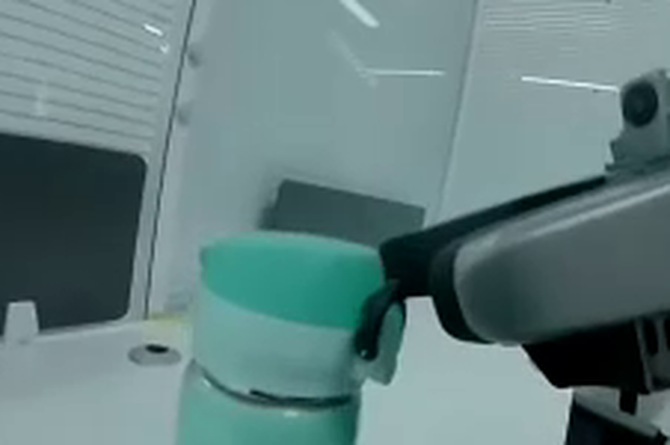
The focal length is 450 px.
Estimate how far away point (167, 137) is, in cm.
63.9
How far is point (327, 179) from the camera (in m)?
1.024
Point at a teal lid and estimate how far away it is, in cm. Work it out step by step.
Position in the image: (303, 280)
Edge pixels: (203, 265), (377, 290)
Size in pixels = sqrt((377 - 203)^2 + (290 - 265)^2) = 176 px
Real size: about 4.9 cm
Depth = focal length * real size / size in pixels = 450 * 4.9 / 176 = 12.5 cm
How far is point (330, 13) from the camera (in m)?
0.895
